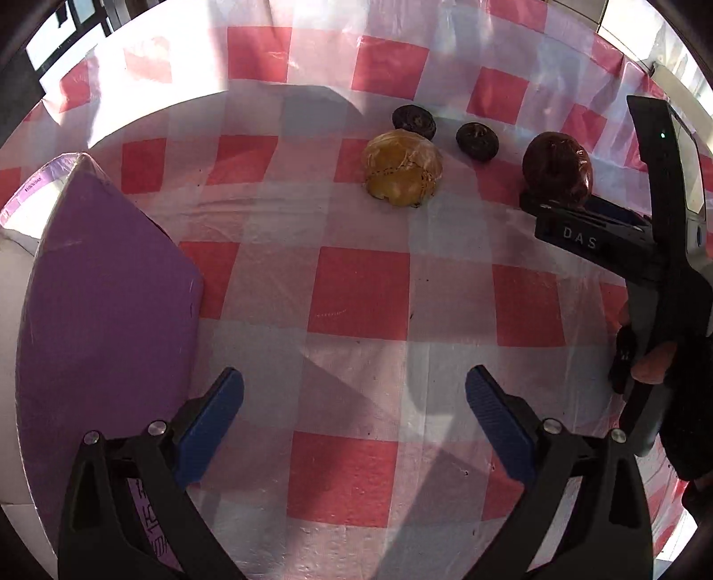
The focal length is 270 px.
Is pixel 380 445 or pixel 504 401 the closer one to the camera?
pixel 504 401

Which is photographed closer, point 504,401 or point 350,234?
point 504,401

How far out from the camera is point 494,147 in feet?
0.624

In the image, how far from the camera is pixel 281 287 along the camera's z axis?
163mm

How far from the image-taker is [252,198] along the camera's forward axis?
0.618 feet

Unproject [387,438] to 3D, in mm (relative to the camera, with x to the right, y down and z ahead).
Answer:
(17, 77, 131)

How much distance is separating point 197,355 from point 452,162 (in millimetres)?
238

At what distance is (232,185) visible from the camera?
0.638 ft

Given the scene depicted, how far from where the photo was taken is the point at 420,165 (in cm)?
16.1

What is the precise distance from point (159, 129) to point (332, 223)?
0.204 meters

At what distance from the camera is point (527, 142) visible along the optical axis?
0.686ft

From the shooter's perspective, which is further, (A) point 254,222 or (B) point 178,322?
(A) point 254,222

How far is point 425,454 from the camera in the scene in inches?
5.01

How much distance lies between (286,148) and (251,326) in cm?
15.2

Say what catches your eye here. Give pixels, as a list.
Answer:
- purple box (107, 303)

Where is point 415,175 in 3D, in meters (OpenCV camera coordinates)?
(0.039, -0.076, 0.163)

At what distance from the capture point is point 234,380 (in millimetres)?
100

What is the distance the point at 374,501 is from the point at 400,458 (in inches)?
1.15
